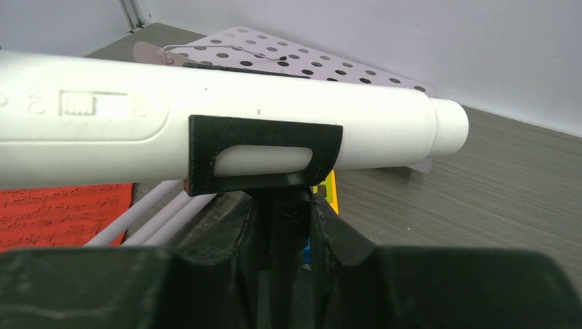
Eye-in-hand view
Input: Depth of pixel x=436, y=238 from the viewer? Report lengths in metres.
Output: Approx. 0.316 metres.
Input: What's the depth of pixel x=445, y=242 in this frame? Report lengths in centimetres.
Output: Approx. 31.2 centimetres.
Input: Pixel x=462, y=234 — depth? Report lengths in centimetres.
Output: Approx. 31.9 centimetres.
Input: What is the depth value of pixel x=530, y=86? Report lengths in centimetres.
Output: Approx. 43.8 centimetres.
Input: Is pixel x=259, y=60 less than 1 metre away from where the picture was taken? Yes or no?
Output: Yes.
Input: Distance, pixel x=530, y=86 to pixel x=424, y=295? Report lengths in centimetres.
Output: Approx. 54.6 centimetres.
